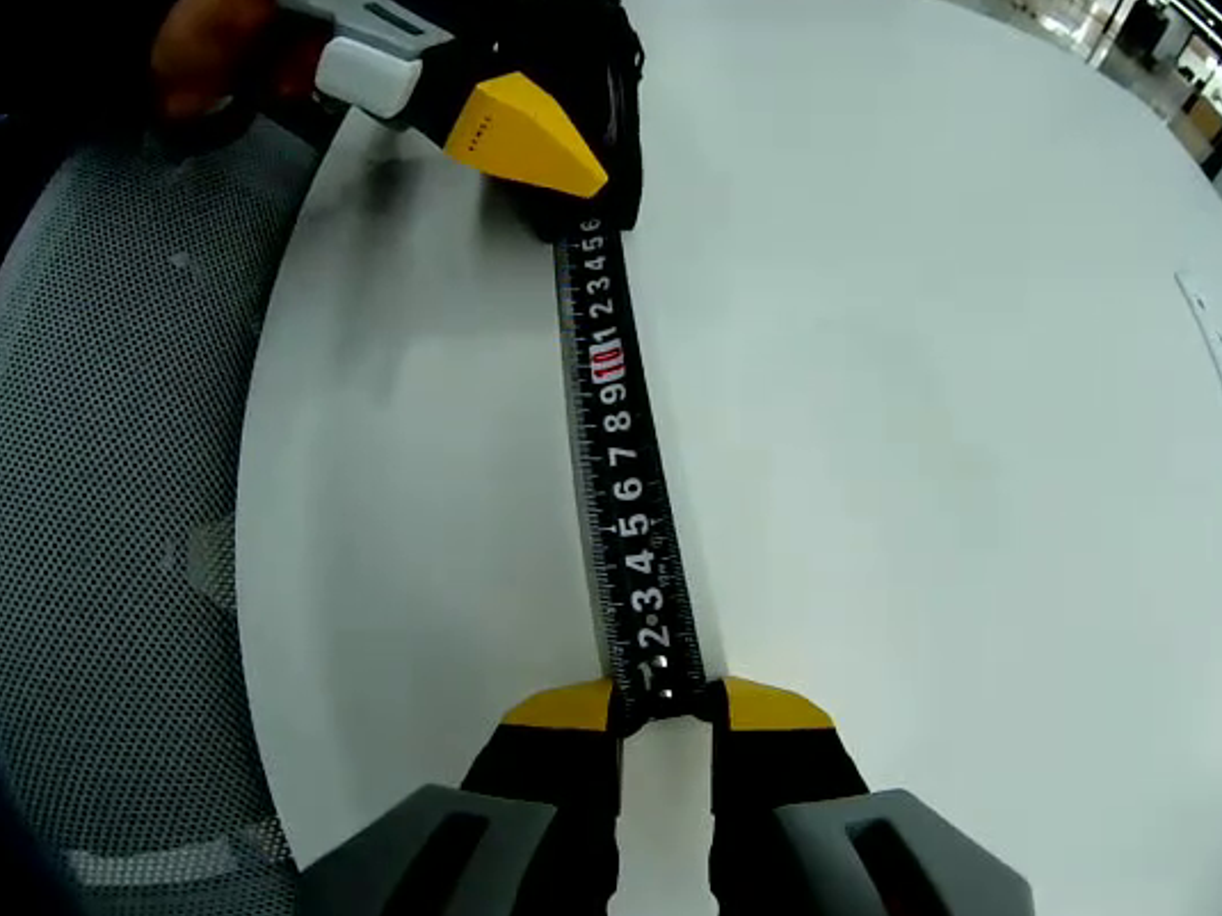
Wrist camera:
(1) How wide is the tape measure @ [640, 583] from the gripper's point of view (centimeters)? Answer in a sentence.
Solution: My estimate is 2.2 centimetres.
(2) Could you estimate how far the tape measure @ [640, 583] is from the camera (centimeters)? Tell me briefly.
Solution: 11.5 centimetres.
